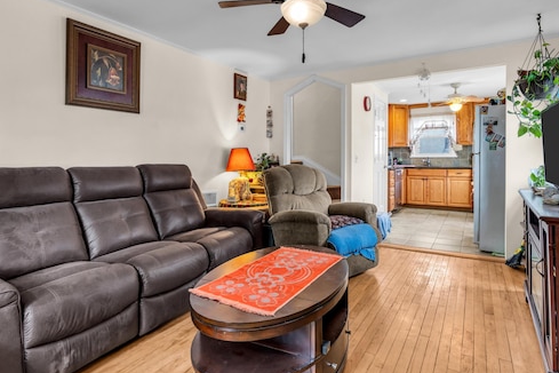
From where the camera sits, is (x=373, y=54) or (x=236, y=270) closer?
(x=236, y=270)

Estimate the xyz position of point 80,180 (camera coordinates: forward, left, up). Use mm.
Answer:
(2473, 1499, 52)

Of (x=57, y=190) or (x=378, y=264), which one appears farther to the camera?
(x=378, y=264)

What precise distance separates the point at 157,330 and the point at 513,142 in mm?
3792

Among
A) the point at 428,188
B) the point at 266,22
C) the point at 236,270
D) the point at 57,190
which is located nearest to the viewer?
the point at 236,270

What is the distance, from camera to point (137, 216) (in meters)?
2.75

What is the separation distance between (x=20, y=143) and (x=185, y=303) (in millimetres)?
1668

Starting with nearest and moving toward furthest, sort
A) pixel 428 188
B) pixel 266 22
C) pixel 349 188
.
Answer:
pixel 266 22 < pixel 349 188 < pixel 428 188

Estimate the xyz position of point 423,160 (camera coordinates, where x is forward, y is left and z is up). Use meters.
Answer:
(7.78, -3.27, 0.61)

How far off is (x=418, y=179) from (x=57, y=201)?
681cm

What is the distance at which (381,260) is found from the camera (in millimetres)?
3849

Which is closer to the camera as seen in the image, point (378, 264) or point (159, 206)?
point (159, 206)

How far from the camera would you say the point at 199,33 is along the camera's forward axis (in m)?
3.18

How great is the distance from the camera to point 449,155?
7.55m

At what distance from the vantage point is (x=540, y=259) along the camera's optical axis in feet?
6.72

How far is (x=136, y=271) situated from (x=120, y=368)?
0.52m

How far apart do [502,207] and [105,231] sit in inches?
162

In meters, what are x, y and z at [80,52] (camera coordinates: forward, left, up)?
(2.63, 1.64, 1.11)

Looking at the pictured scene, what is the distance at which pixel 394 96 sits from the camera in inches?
256

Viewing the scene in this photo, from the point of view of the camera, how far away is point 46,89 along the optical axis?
2461mm

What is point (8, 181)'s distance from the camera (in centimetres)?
207

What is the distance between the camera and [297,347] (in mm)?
1599

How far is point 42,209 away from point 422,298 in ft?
9.56
